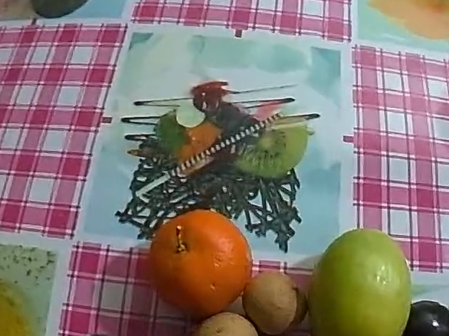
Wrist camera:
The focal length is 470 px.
[request] Let's figure out how wide the orange at <198, 250> is.
1) 3.8 cm
2) 2.6 cm
[reply] 1) 3.8 cm
[request] how far is the green fruit at <360, 281> from the orange at <198, 250> in real life
1) 1.6 cm
2) 3.1 cm
3) 10.9 cm
4) 5.8 cm
[reply] 4) 5.8 cm
